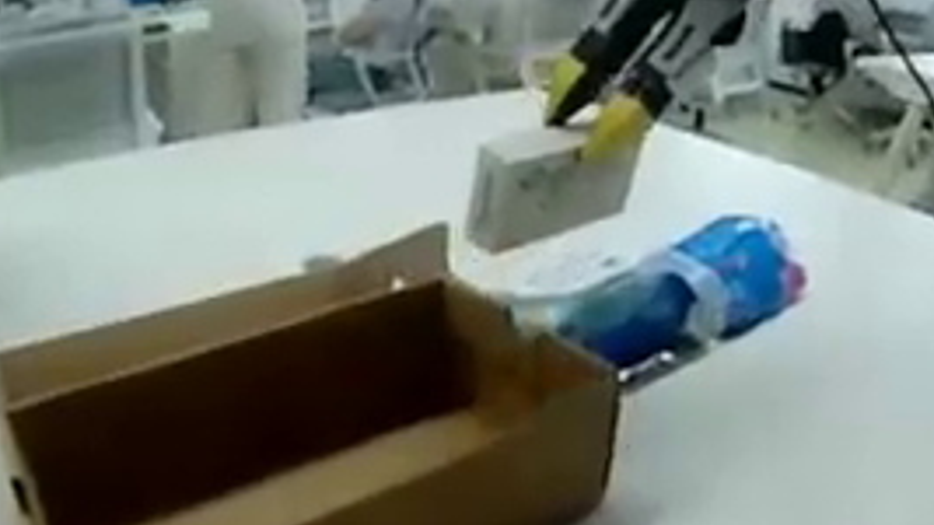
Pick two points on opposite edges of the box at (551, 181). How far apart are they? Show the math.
Real size: about 6.5 cm
Edges: (535, 126), (566, 230)
Size in the image = sqrt((566 - 535)^2 + (230 - 126)^2) = 109 px
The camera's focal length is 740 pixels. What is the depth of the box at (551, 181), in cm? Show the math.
Depth = focal length * real size / size in the image = 740 * 6.5 / 109 = 44.1 cm
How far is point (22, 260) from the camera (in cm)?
75.2
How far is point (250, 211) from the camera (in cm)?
86.0
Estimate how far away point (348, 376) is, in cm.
45.5
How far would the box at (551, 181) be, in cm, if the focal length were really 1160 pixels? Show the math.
Depth = focal length * real size / size in the image = 1160 * 6.5 / 109 = 69.2 cm
